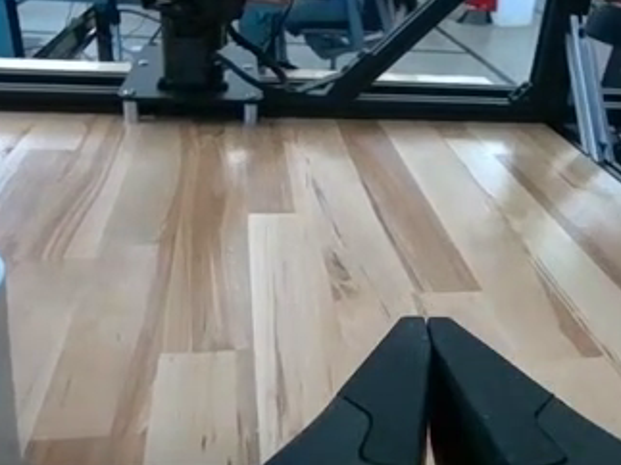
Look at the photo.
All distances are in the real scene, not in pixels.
Distance (the point at (27, 375), the point at (523, 116)): 531 mm
the point at (462, 218) camera depth: 439 mm
the point at (523, 116) depth beyond the point at (27, 375): 355 mm
measured depth of the point at (620, 389): 283 mm
measured depth of the point at (558, 181): 505 mm
closer to viewer the point at (373, 266) vs the point at (587, 120): the point at (373, 266)
